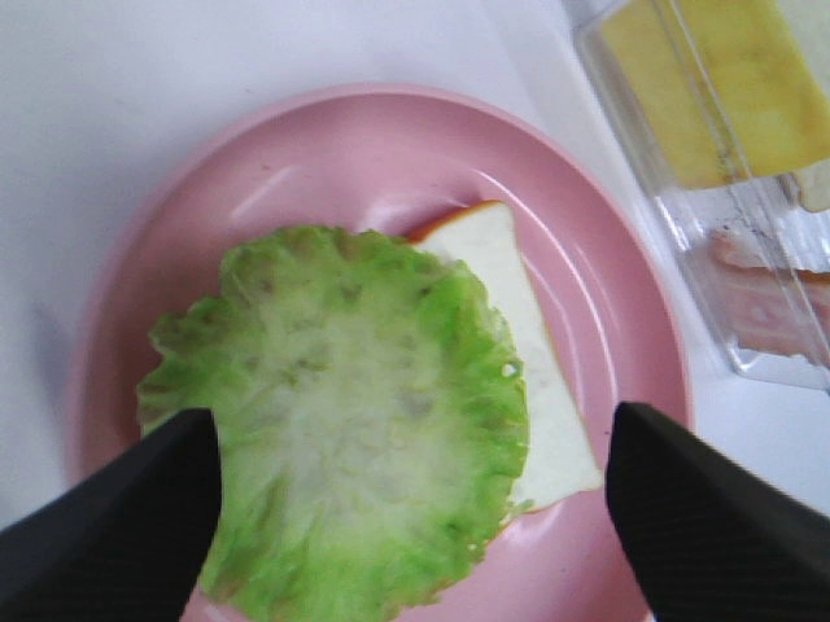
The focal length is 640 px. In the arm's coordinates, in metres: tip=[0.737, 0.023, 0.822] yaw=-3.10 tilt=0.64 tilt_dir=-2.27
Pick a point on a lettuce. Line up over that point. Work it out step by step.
Lettuce: at (345, 441)
Spot straight below the gripper: (304, 414)
Offset right in the picture ≈ 0.012 m
Offset up in the picture ≈ -0.007 m
Picture right, in the arm's axes = (cos(yaw), sin(yaw)) = (cos(-3.10), sin(-3.10)) = (-0.999, -0.042)
Picture up, in the arm's axes = (-sin(yaw), cos(yaw)) = (0.042, -0.999)
Move = offset right × picture right + offset up × picture up = 0.012 × (-0.999, -0.042) + (-0.007) × (0.042, -0.999) = (-0.012, 0.006) m
Goal = tip + move = (0.737, 0.023) + (-0.012, 0.006) = (0.725, 0.029) m
Length of the move = √((-0.012)² + 0.006²) = 0.013 m
Lined up already (within 0.02 m)? 0.013 < 0.02, so yes
